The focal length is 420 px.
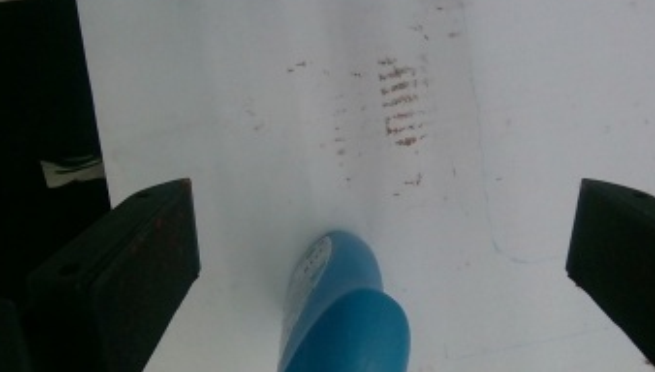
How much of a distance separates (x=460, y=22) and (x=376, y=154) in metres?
0.13

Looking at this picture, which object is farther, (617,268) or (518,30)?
(518,30)

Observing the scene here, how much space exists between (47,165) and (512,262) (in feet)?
1.51

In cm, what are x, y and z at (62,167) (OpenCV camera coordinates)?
(-27.1, -1.9, 43.9)

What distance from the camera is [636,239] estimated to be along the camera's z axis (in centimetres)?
7.6

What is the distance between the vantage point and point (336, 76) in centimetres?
33.5

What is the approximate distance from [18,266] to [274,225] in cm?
29.6

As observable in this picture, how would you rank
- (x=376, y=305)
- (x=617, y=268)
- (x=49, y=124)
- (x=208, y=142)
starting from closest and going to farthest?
(x=617, y=268)
(x=376, y=305)
(x=208, y=142)
(x=49, y=124)

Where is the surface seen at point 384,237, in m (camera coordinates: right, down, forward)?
(0.048, 0.042, 0.350)

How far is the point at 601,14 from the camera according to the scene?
340mm

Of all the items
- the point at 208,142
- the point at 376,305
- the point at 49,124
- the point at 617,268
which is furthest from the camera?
the point at 49,124

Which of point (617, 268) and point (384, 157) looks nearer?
point (617, 268)

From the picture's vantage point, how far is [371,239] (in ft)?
1.15

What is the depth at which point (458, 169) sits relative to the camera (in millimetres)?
347

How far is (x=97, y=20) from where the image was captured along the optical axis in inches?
12.68

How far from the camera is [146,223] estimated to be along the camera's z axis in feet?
0.25

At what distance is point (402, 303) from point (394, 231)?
2.43 inches

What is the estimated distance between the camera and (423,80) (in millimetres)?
338

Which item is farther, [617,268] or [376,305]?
[376,305]

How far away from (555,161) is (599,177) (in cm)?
4.4

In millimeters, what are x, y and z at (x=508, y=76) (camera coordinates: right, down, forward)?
(151, -91, 342)

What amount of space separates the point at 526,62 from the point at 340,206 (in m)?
0.20

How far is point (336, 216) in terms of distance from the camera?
34.6 centimetres
